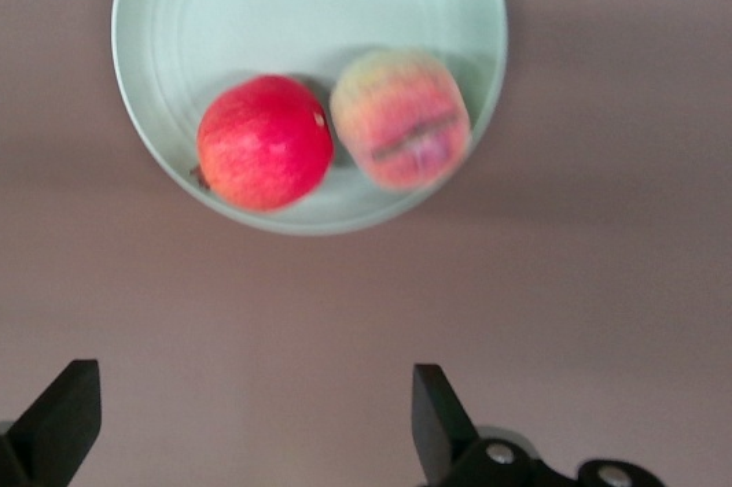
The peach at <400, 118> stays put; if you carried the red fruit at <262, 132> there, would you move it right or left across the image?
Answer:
right
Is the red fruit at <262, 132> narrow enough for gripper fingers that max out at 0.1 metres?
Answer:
yes
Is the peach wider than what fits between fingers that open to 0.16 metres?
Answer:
no
